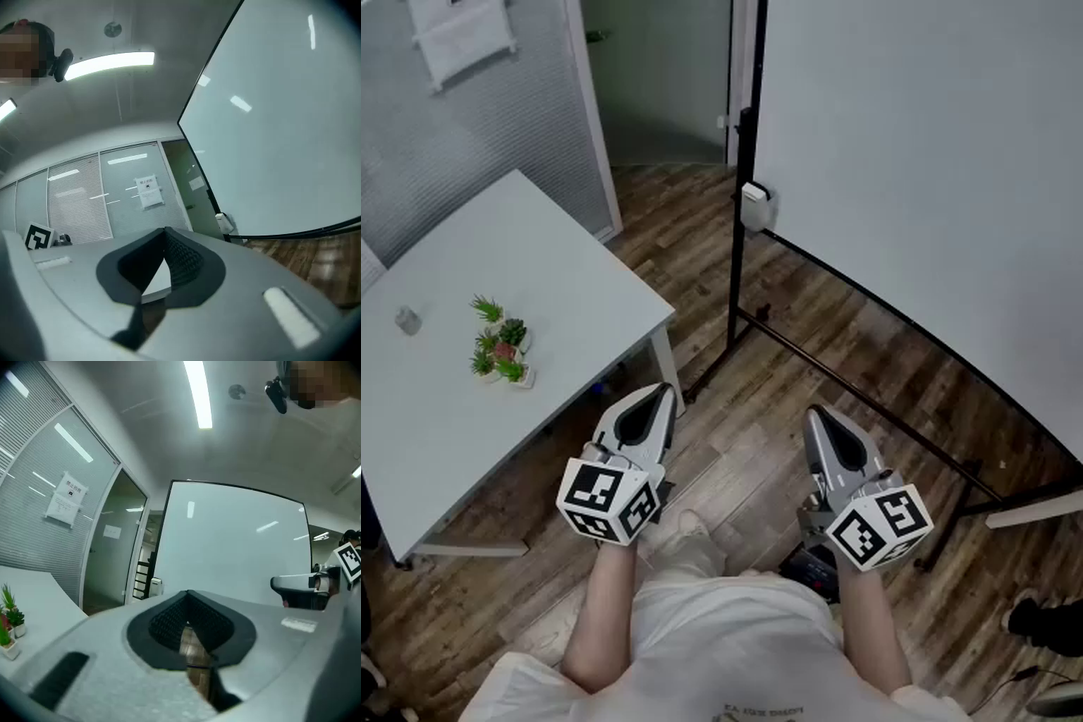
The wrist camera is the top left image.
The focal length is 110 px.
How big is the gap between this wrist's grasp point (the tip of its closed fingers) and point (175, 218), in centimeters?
147.6

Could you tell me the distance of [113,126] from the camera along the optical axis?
5.371ft

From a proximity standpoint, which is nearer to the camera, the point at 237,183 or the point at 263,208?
the point at 263,208

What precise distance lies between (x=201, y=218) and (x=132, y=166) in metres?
1.390

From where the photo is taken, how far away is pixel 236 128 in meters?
0.408

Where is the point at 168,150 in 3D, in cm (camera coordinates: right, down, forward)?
(-21.5, -53.9, 186.0)

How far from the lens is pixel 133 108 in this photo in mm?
1901

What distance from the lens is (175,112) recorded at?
7.086ft

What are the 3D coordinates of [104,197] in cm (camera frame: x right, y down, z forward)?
(-105.1, 24.9, 125.7)

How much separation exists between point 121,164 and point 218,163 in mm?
1456

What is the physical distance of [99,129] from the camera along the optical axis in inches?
60.55

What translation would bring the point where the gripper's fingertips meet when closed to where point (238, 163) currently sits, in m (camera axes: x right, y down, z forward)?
(0.279, -0.127, 0.347)

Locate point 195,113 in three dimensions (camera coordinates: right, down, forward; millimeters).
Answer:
(98, -396, 572)

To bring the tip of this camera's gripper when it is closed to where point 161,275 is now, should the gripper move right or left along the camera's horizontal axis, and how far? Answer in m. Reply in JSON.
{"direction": "left", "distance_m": 0.171}

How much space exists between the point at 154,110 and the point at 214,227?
2605 mm

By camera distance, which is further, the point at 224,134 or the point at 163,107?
the point at 163,107

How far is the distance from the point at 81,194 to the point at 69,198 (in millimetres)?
221

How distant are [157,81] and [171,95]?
531 mm

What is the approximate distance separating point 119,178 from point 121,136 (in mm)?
788

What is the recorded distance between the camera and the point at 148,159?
1.653 metres

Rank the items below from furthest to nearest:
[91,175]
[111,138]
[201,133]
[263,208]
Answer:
[111,138], [91,175], [201,133], [263,208]

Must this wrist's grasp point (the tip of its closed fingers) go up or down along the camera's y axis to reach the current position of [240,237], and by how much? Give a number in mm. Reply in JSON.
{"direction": "down", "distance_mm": 245}

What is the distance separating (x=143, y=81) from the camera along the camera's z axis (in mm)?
1495

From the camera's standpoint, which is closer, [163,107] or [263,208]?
[263,208]

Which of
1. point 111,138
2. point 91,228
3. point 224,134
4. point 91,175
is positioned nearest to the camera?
point 224,134

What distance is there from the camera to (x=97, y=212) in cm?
117.4

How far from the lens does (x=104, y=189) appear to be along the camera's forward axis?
1291 millimetres
